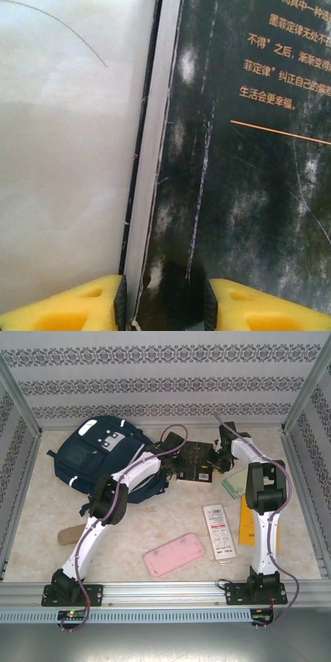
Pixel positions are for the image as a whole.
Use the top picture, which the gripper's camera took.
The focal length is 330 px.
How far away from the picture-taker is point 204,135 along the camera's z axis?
0.091 metres

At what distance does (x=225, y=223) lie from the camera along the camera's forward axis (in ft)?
0.309

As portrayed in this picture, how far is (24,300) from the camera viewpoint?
0.279 feet

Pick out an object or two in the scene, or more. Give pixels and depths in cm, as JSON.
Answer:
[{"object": "book", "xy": [278, 181], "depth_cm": 10.1}]

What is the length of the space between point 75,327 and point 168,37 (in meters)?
0.075

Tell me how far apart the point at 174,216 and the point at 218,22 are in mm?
54

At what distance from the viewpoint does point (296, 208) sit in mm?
104

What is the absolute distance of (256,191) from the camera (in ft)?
0.322

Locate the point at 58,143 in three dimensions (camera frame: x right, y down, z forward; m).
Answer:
(-0.028, -0.006, 0.086)

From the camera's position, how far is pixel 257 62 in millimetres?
96

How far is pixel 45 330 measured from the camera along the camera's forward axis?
0.070 meters

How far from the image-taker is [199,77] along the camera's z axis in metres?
0.089

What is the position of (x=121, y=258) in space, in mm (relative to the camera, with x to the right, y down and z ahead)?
(-13, 27, 95)

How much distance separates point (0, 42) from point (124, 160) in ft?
0.140

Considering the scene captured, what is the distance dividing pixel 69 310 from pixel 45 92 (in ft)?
0.174
